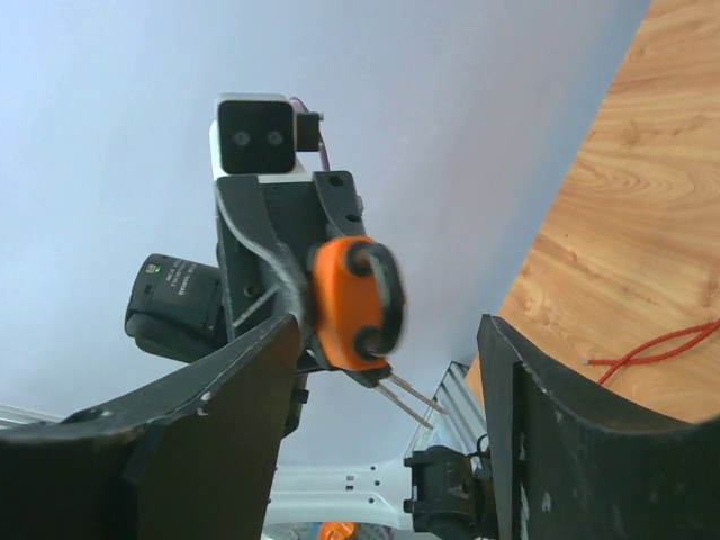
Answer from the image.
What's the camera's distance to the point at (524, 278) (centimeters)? 72.0 cm
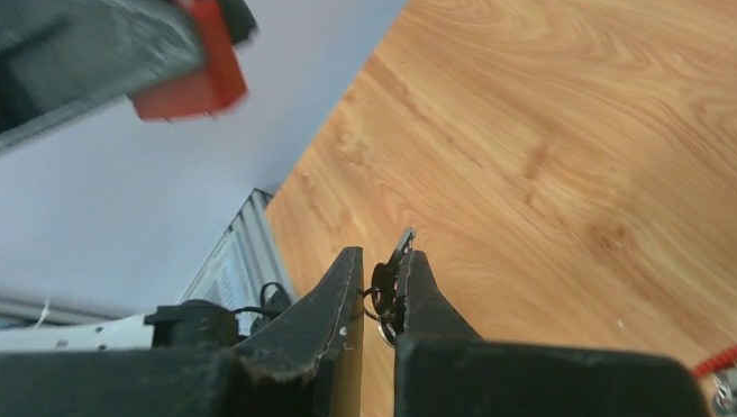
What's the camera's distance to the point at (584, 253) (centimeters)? 31.9 cm
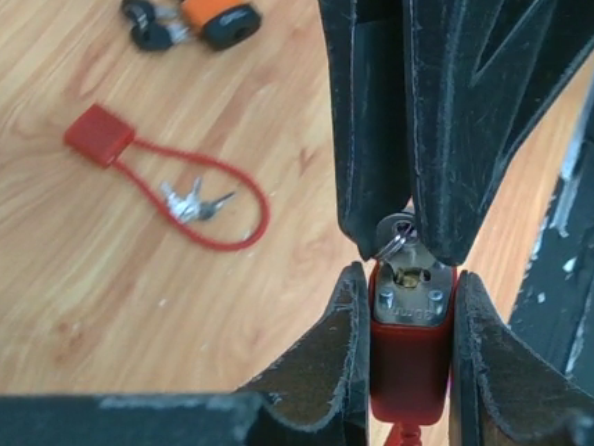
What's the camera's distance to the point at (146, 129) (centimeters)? 45.1 cm
